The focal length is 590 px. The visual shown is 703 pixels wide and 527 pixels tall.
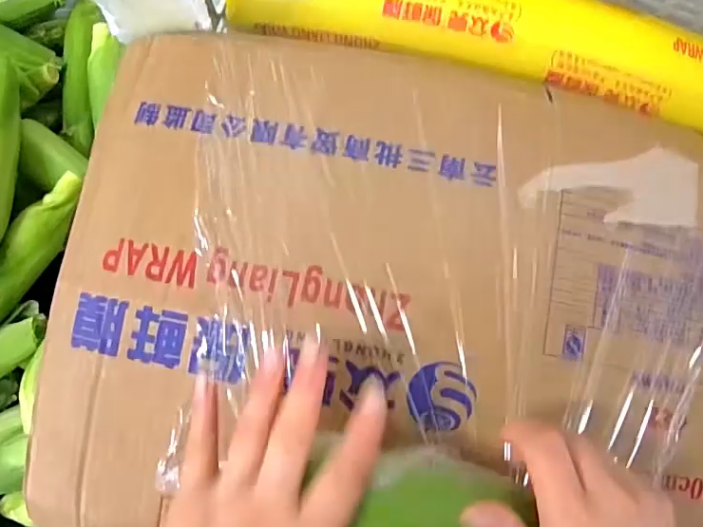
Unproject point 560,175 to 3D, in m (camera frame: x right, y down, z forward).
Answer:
(0.133, -0.059, 0.358)

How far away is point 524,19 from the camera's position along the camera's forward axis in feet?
1.27

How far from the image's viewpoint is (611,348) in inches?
13.25

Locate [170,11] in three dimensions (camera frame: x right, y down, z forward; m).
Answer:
(-0.122, -0.172, 0.358)

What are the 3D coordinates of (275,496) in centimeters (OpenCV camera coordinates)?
(-3.6, 10.6, 25.2)

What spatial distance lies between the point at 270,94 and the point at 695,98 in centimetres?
31.5

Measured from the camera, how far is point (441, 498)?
0.27m

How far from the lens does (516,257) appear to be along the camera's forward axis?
0.35 m

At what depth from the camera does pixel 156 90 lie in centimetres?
36.4

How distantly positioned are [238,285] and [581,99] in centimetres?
26.4

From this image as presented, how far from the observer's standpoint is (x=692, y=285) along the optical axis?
0.35 m

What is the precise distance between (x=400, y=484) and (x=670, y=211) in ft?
0.84

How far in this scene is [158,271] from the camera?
0.34m

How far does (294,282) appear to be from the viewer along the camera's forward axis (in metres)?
0.34

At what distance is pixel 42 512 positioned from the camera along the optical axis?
1.006 feet
